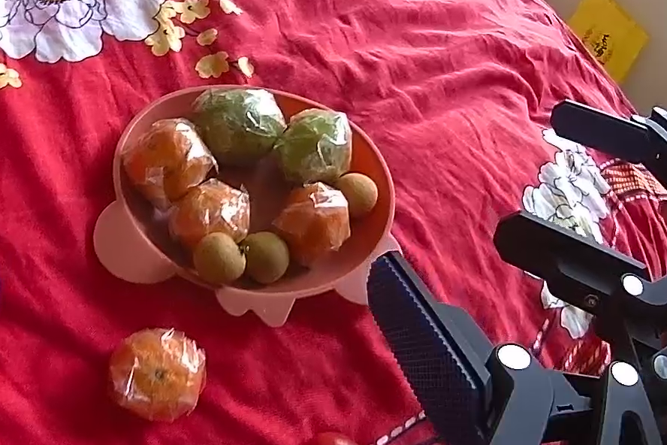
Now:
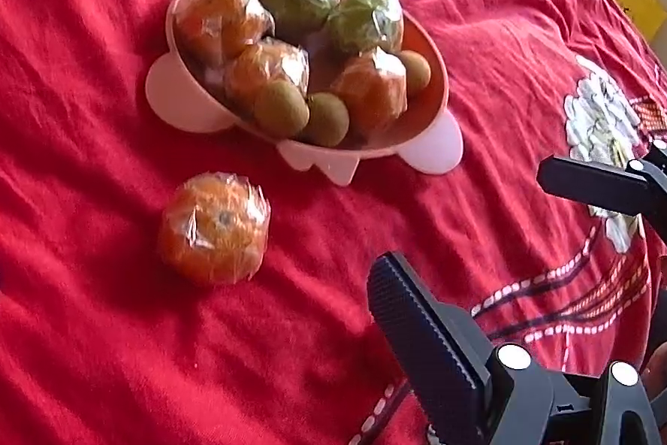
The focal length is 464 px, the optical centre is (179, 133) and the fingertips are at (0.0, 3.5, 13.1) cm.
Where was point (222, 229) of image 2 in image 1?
[157, 384]
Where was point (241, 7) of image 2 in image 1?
[183, 153]
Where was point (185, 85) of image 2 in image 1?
[130, 235]
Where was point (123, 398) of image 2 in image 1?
out of view
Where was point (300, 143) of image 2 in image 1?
[238, 289]
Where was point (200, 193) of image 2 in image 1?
[138, 351]
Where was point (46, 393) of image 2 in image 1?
out of view
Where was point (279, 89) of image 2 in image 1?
[215, 244]
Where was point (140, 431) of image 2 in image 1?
out of view
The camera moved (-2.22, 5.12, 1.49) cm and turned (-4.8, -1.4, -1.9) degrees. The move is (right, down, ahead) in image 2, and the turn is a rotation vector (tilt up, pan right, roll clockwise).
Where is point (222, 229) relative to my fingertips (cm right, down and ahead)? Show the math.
Match in image 1: (157, 384)
Lens distortion: too large to triangulate
Estimated depth ≈ 15.6 cm
Right of the camera = (x - centre x) * depth / focal length = (222 - 179) * 15.6 / 464 = 1.4 cm
Down from the camera = (y - centre y) * depth / focal length = (229 - 133) * 15.6 / 464 = 3.2 cm
From the fingertips = (right, down, depth) - fingertips = (1.4, 3.2, 15.6) - (0.0, 3.5, 13.1) = (1.4, -0.3, 2.5) cm
Would closing now pinch that exact spot? no
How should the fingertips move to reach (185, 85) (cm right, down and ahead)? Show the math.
Match in image 1: (130, 235)
Lens distortion: small
Corrected for the turn = (130, 235) rotated by (4.8, 1.4, 1.9) degrees = (139, 193)
Shift in y = 193 - 85 = 108 px
Pixels from centre = 193 - 133 = 60 px
Depth = (focal length * move down - pixels from centre * move ahead) / shift = (464 * 5.12 - 60 * 1.49) / 108 = (2375.68 - 89.4) / 108 = 2286.28 / 108 = 21.2 cm
Right of the camera = (x - centre x) * depth / focal length = (185 - 179) * 21.2 / 464 = 0.3 cm
Down from the camera = (y - centre y) * depth / focal length = (85 - 133) * 21.2 / 464 = -2.2 cm
From the fingertips = (right, down, depth) - fingertips = (0.3, -2.2, 21.2) - (0.0, 3.5, 13.1) = (0.3, -5.7, 8.1) cm
Would closing now pinch that exact spot? no
